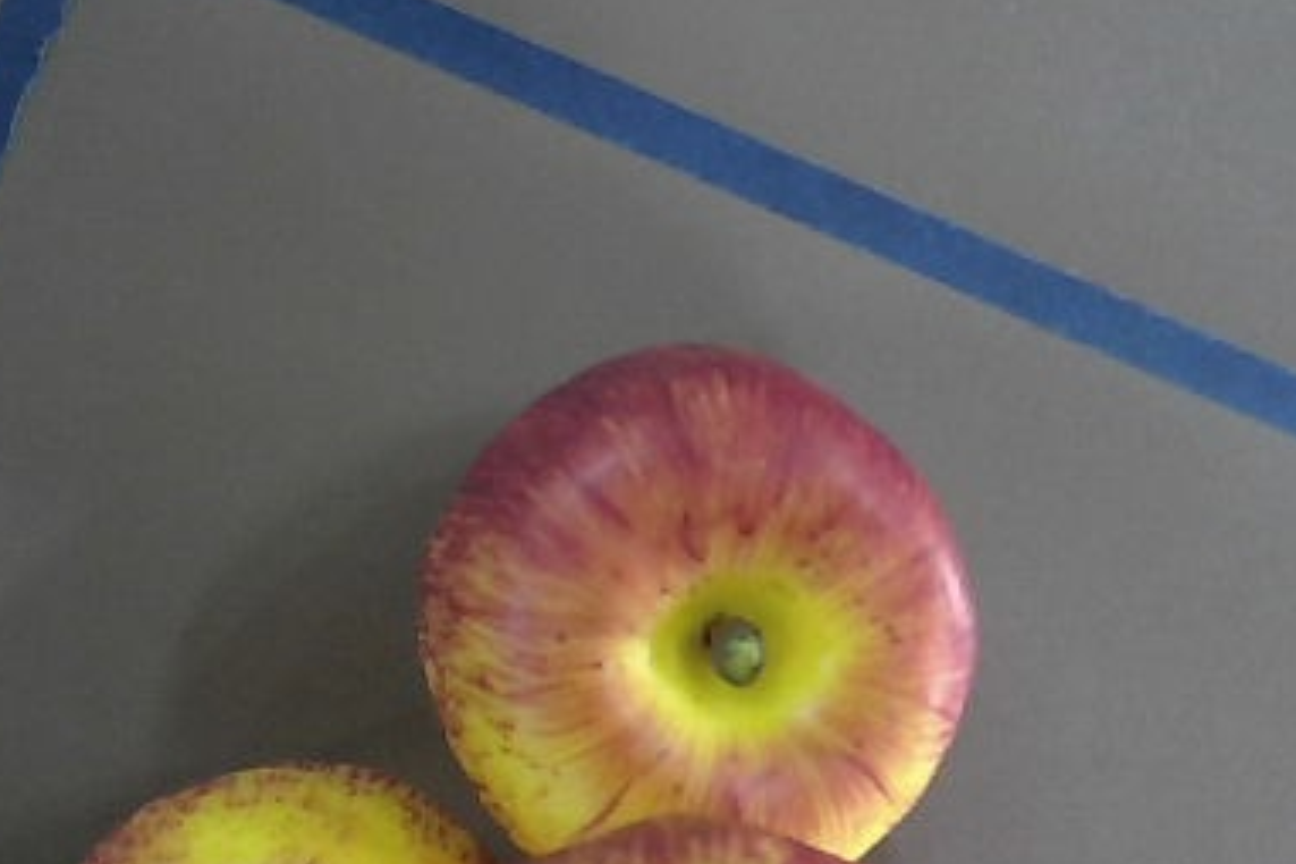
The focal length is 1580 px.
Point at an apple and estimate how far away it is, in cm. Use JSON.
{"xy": [695, 586], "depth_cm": 20.4}
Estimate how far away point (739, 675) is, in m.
0.204
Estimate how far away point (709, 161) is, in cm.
25.0
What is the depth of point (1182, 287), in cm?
26.0
